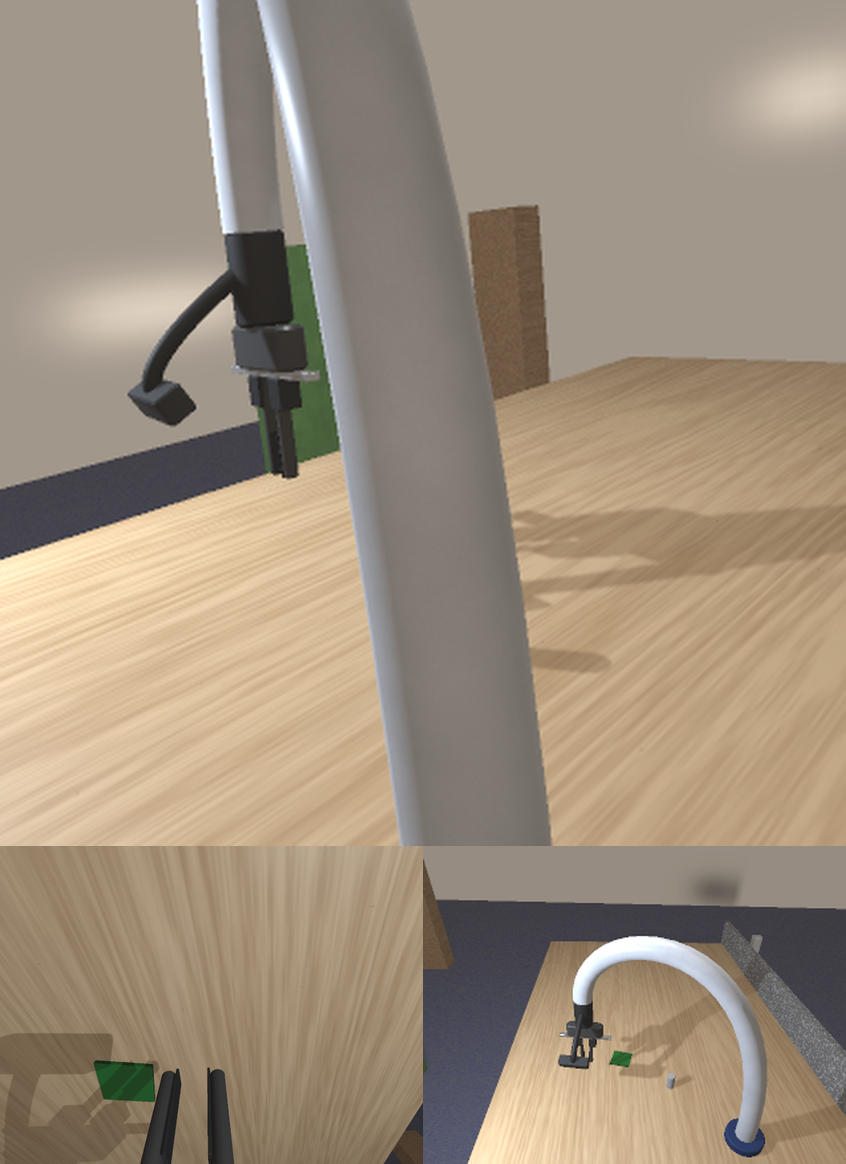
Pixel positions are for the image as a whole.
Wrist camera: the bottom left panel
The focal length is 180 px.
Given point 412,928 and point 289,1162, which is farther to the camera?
point 289,1162

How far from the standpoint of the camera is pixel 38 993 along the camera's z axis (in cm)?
14.8

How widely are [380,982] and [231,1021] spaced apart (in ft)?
0.402

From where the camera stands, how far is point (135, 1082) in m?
0.194

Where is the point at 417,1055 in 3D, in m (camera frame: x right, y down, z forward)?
(0.207, 0.050, 0.185)

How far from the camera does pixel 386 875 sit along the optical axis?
11.2cm

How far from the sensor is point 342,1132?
0.254 meters

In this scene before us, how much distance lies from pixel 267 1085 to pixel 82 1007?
19.9cm

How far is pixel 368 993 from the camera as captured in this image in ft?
0.496

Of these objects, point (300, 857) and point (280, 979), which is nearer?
point (300, 857)

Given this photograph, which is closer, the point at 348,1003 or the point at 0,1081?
the point at 348,1003

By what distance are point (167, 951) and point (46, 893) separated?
80mm

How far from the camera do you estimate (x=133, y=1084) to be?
19.6cm

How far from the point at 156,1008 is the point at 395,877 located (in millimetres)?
184

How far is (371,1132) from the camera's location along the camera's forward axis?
0.839 feet

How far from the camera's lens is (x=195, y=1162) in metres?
0.294

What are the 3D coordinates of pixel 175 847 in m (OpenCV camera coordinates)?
(-0.021, -0.090, 0.105)
